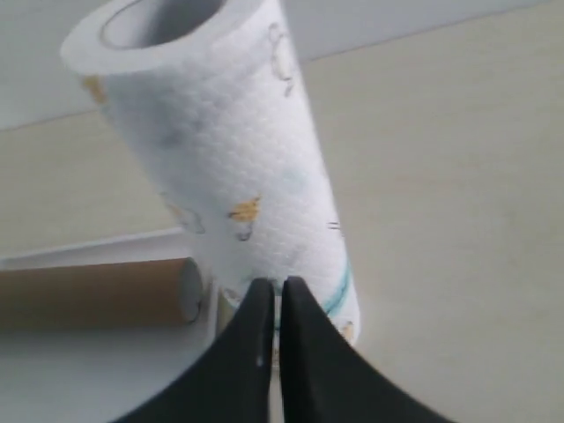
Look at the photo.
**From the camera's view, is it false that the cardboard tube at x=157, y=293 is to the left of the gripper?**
No.

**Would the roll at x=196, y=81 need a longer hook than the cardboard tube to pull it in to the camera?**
No.

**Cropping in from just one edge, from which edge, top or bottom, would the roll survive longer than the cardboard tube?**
Bottom.

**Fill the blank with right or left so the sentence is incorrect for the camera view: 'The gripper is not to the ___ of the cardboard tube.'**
Right.

